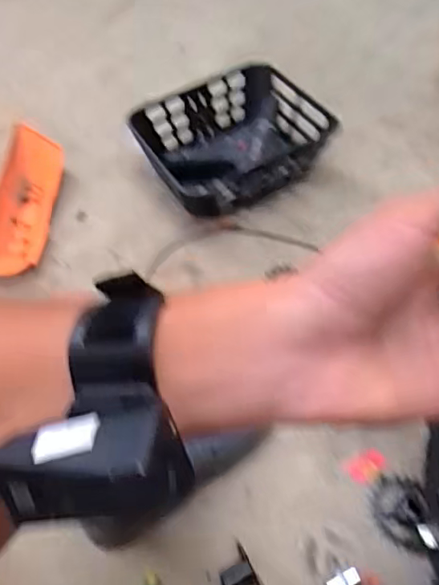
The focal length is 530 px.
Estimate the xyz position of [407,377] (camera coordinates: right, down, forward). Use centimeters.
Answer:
(7.4, 3.3, 21.6)

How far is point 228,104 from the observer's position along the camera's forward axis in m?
1.057

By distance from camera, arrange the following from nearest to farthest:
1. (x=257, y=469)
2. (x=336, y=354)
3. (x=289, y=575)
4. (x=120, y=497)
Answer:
1. (x=120, y=497)
2. (x=336, y=354)
3. (x=289, y=575)
4. (x=257, y=469)

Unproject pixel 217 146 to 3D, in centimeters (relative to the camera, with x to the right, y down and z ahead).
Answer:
(-0.4, -27.5, 98.2)

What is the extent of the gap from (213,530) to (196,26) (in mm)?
1243

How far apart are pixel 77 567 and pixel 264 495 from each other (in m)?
0.241

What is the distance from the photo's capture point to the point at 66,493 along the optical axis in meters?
0.178

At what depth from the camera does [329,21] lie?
4.810 feet

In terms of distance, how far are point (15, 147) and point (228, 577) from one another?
0.815 meters

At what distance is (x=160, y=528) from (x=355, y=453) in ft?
0.885

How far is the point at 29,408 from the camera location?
215 millimetres

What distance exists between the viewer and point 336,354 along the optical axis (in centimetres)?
19.8

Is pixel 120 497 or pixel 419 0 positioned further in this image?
pixel 419 0

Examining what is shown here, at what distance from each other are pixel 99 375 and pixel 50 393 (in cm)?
2.4

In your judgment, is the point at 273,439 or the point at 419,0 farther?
the point at 419,0

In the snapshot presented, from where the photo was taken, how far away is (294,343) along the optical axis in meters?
0.199

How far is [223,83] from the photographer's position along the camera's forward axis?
1031mm

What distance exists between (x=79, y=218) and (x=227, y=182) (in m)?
0.296

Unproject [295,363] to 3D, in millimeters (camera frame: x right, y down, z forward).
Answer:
(28, 26, 199)

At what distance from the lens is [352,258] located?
0.650 feet

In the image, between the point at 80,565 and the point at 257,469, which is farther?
the point at 257,469

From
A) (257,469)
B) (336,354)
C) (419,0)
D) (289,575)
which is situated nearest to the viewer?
(336,354)

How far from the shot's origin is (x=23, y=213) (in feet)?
3.213
